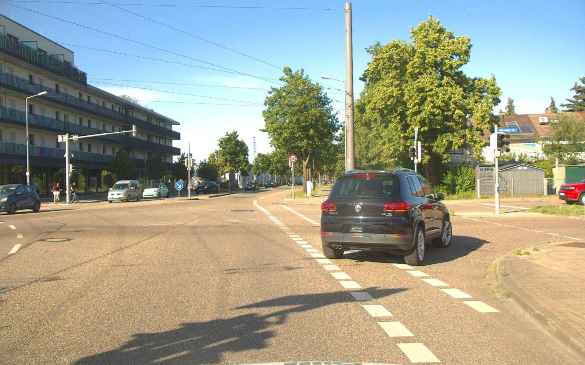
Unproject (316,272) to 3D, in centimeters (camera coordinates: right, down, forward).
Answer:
(32, 145, 803)

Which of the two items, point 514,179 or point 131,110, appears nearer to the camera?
point 514,179

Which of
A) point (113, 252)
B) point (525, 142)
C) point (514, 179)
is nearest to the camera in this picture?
point (113, 252)

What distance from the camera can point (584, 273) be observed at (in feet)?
23.2

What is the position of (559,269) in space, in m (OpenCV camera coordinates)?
(3.97, 1.30, 7.45)

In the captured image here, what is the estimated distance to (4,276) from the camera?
7.61 metres

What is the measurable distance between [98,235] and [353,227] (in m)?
7.71

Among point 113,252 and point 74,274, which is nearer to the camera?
point 74,274

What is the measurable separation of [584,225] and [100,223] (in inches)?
615

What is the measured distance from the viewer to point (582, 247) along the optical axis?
9739 millimetres

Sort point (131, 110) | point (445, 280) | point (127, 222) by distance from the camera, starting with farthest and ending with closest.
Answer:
1. point (131, 110)
2. point (127, 222)
3. point (445, 280)

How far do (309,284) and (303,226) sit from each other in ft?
28.4

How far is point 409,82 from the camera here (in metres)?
32.0

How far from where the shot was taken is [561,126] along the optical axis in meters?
43.0

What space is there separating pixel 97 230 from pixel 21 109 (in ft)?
131

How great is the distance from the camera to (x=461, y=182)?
31.2 metres

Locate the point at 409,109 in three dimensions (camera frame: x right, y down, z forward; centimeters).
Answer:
(694, -412, 3051)

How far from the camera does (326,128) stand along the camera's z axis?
5356 centimetres

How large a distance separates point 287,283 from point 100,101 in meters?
64.3

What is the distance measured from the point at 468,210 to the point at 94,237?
1538 cm

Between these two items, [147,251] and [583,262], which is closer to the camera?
[583,262]

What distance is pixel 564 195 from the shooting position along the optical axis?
25.5 meters

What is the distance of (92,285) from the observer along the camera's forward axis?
7.04m
